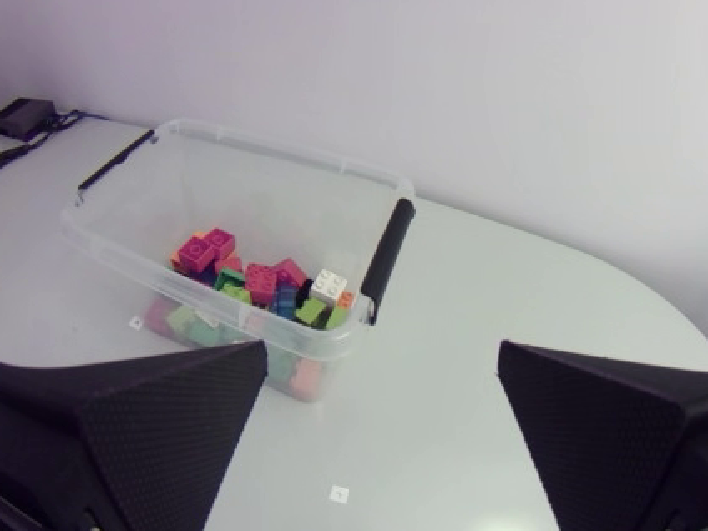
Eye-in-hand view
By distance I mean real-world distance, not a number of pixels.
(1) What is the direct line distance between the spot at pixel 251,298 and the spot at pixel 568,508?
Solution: Roughly 37 cm
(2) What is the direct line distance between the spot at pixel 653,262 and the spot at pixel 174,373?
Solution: Roughly 75 cm
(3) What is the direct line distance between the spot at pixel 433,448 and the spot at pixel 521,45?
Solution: Roughly 50 cm
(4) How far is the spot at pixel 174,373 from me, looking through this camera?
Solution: Roughly 7 cm
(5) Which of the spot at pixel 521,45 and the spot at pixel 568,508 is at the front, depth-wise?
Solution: The spot at pixel 568,508
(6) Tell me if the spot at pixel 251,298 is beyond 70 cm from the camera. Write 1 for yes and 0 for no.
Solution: 0
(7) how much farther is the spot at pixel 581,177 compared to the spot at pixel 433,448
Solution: Roughly 16 cm
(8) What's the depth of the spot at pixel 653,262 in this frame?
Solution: Roughly 54 cm
